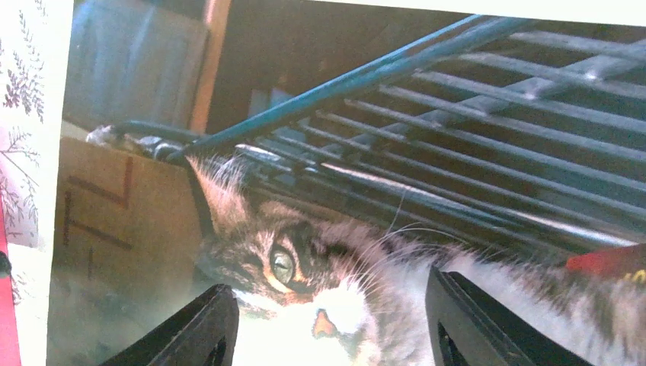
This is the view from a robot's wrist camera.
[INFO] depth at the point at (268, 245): 4.7 in
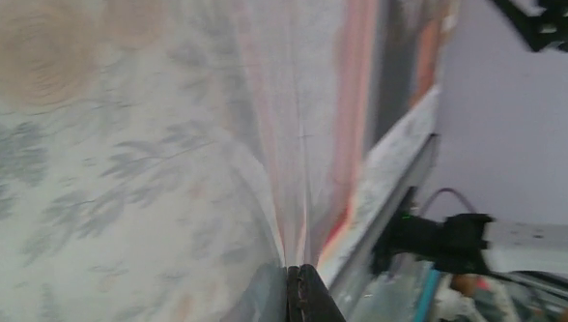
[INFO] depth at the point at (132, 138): 7.0 in
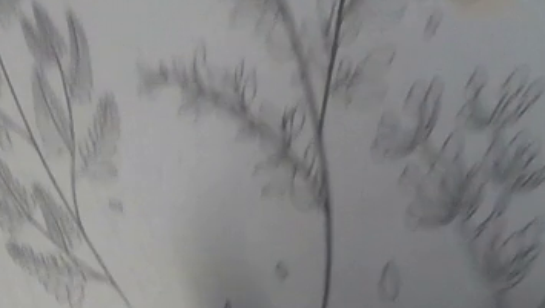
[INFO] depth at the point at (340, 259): 4.9 in
